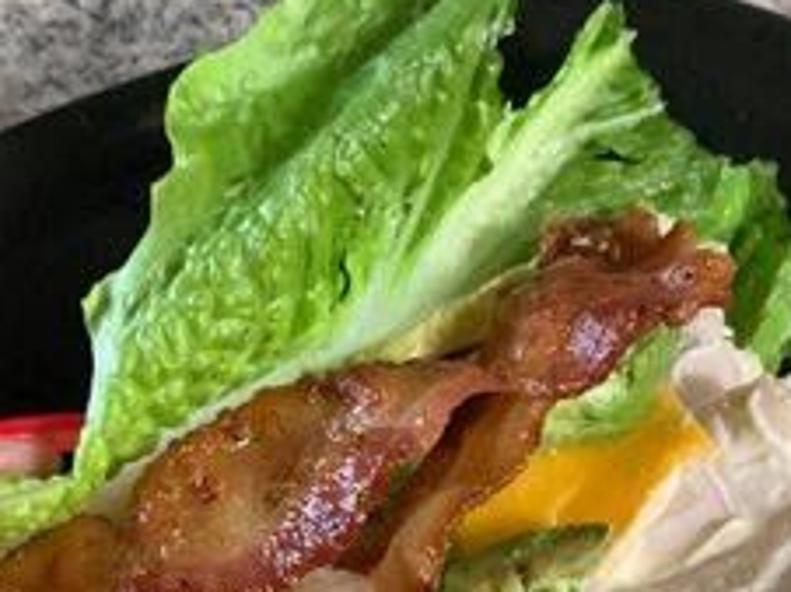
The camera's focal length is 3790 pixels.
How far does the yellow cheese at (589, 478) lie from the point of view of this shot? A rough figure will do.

About 19 inches

